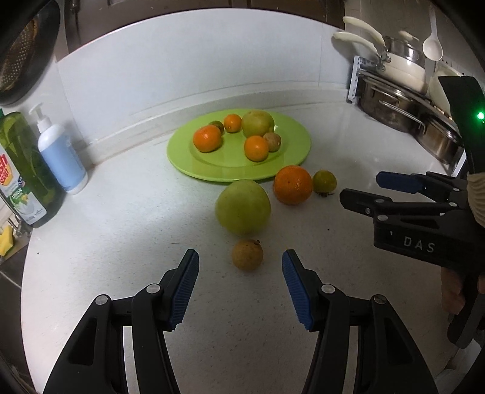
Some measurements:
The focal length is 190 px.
Query: is the small brown fruit at pixel <247, 254> down or up from the small green fruit at pixel <324, 181> in the photo? one word answer
Format: JSON
Result: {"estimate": "down"}
Query: The green plate at pixel <290, 157> is the goal: which vertical direction on screen gets the small brown fruit at pixel <247, 254> there? Format: JSON
Result: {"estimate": "up"}
Query: Depth from the camera, the green plate at pixel <290, 157> as reference: is the small brown fruit at pixel <247, 254> closer or farther? Format: JSON
Result: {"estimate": "closer"}
Query: Pretend the robot grabs the small green fruit at pixel <324, 181> and brings it to the small brown fruit at pixel <247, 254>. Does the gripper carry it left or right in the frame? Format: JSON
Result: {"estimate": "left"}
Query: Would a person carrying the small green fruit at pixel <324, 181> over to the large green fruit at pixel <242, 207> have to move it toward the right or the left side of the photo? Format: JSON
Result: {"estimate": "left"}
Query: Suppose the fingers open to 1 centimeter. Is the small brown fruit at pixel <247, 254> too wide to slip between them? Format: JSON
Result: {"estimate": true}
Query: relative to the camera, is the green plate at pixel <290, 157> farther or closer than the large green fruit at pixel <242, 207>? Format: JSON
Result: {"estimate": "farther"}
